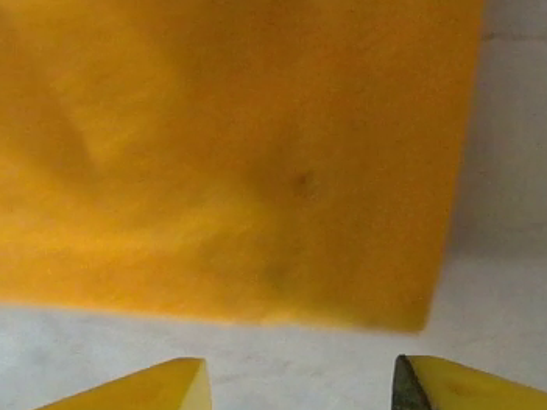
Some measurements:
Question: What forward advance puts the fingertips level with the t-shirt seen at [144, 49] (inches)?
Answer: 0.8 inches more.

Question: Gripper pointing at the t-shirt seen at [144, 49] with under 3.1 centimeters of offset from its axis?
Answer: Nope.

